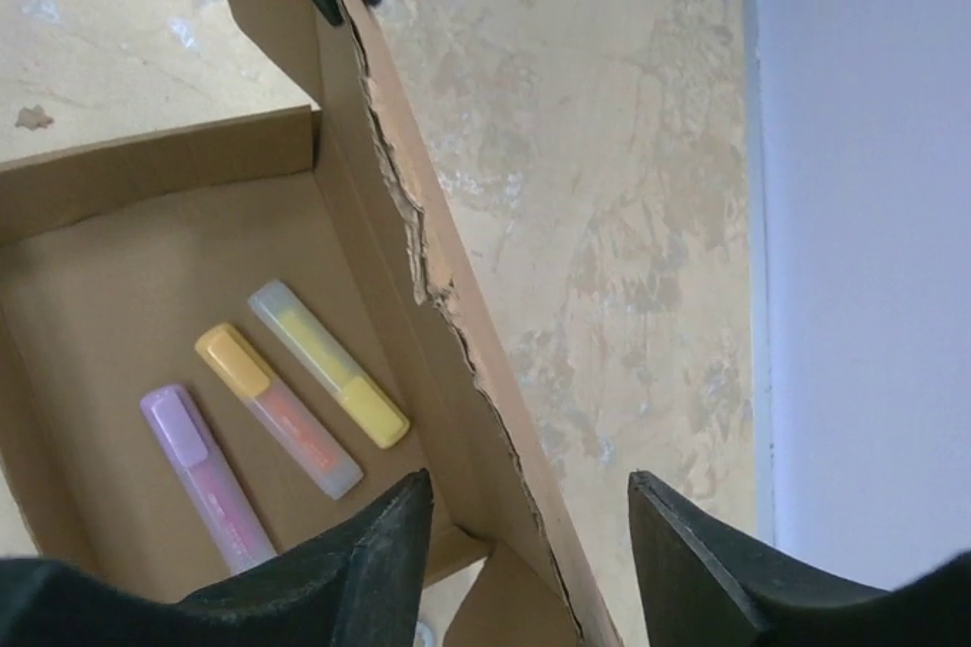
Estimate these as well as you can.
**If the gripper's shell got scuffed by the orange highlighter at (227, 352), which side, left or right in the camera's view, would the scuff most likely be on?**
Left

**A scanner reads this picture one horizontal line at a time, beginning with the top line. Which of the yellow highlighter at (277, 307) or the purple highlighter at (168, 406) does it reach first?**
The yellow highlighter

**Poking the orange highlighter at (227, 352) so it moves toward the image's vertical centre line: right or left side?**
Left

